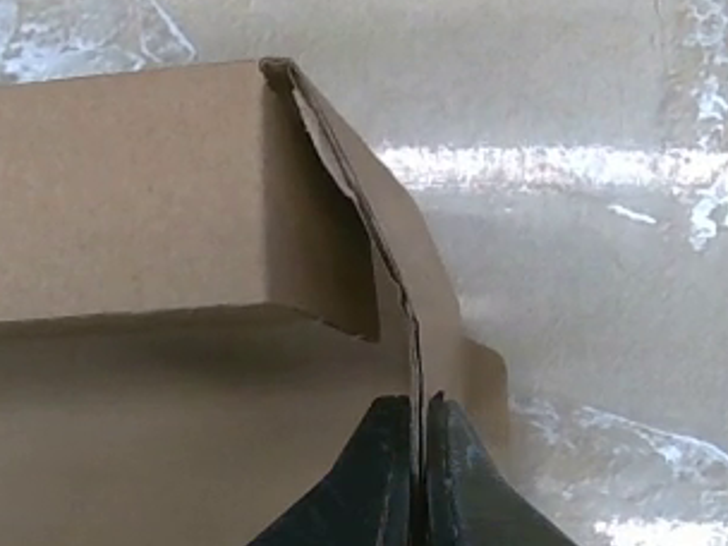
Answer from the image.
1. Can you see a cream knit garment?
no
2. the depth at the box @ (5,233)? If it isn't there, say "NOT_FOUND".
11 centimetres
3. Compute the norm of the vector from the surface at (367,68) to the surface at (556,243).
7 centimetres
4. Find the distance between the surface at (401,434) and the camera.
12 centimetres
